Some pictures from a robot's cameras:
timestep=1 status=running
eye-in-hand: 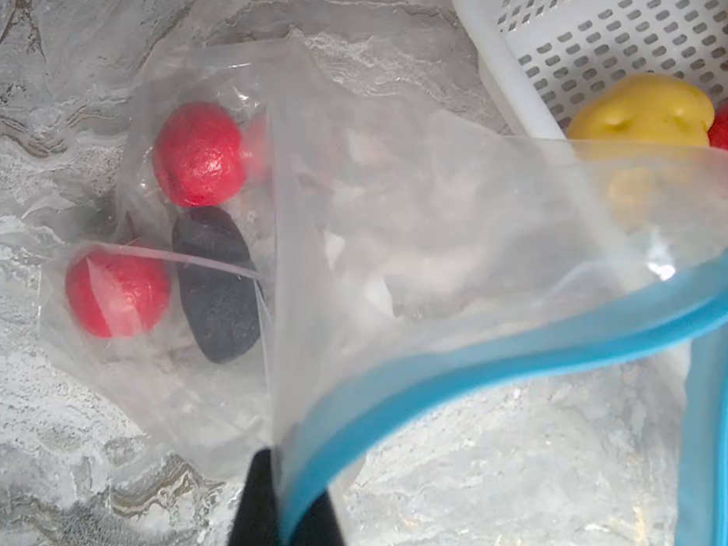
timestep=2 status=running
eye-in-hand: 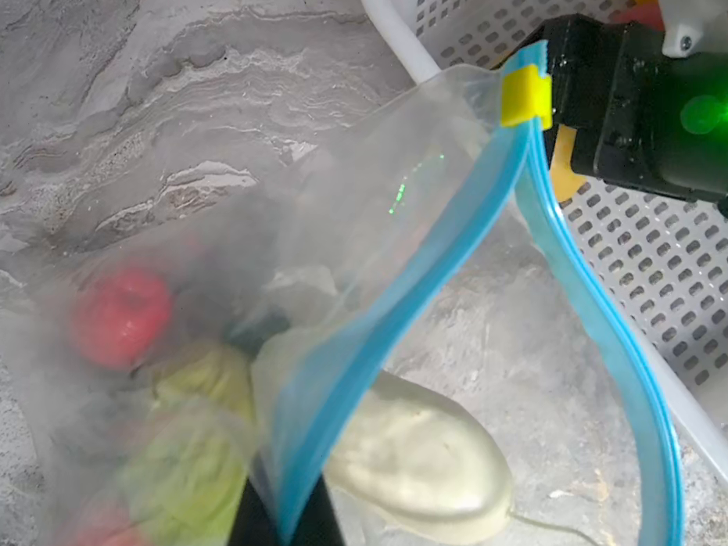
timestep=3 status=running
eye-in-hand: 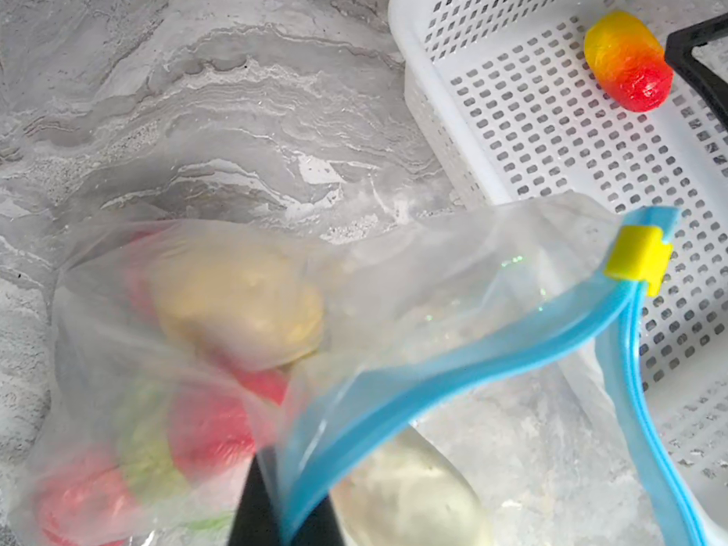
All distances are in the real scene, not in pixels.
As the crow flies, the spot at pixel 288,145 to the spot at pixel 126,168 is 12 centimeters.
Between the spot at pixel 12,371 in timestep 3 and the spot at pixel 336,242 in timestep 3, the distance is 23 centimeters.
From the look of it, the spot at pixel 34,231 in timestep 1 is 33 centimeters from the camera.
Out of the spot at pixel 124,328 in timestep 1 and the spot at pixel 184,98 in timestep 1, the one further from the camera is the spot at pixel 184,98 in timestep 1.
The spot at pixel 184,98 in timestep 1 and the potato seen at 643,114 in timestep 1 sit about 28 centimeters from each other.
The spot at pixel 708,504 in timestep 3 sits 33 centimeters from the camera.
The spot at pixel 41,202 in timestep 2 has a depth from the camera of 34 centimeters.
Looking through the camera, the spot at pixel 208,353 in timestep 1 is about 33 centimeters away.
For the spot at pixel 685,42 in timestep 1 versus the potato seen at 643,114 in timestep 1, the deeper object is the spot at pixel 685,42 in timestep 1.
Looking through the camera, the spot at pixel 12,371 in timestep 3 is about 32 centimeters away.
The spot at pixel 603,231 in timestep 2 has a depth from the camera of 37 centimeters.
